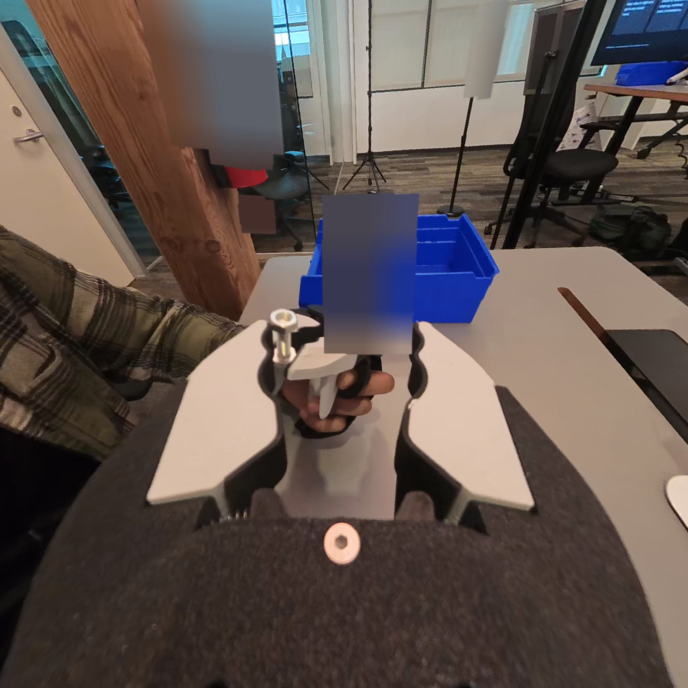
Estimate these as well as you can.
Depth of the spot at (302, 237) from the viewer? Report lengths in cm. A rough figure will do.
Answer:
243 cm
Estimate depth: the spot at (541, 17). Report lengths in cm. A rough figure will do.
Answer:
132 cm
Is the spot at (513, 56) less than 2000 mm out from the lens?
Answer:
Nope
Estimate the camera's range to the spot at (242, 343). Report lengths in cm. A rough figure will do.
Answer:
11 cm
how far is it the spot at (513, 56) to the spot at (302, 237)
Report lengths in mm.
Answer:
3949 mm
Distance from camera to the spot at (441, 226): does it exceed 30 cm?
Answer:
Yep
